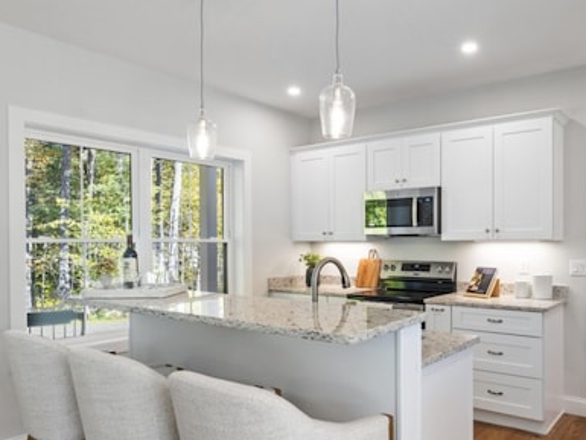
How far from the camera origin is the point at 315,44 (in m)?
3.44

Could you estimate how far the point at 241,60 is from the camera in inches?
150

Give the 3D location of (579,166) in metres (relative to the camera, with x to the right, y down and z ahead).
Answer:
(2.26, -0.43, 3.60)

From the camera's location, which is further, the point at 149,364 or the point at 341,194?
the point at 341,194

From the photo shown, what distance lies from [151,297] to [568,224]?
3116mm

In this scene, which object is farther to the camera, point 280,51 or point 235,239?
point 235,239

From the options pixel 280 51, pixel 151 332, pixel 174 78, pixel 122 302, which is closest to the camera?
pixel 122 302

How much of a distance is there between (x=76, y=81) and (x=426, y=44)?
2.45 metres

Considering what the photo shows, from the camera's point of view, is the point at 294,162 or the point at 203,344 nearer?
the point at 203,344

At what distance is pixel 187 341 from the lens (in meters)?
2.52

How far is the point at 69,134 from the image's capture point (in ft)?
12.4

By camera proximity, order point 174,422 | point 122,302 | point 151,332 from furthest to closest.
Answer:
point 151,332
point 122,302
point 174,422

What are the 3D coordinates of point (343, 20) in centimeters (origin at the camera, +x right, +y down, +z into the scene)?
(32, -122, 305)

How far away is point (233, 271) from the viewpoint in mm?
4807

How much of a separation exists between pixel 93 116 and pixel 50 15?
730 millimetres

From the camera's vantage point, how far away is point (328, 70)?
393 cm

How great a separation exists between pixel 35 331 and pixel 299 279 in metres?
2.45

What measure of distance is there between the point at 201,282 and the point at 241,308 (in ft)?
8.71

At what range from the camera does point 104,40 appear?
3.57m

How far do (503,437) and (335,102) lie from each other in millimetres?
2632

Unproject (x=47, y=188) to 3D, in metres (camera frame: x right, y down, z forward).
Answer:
(-1.69, -0.21, 3.72)

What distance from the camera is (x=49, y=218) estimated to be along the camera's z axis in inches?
146

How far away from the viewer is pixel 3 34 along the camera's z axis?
3.42 m
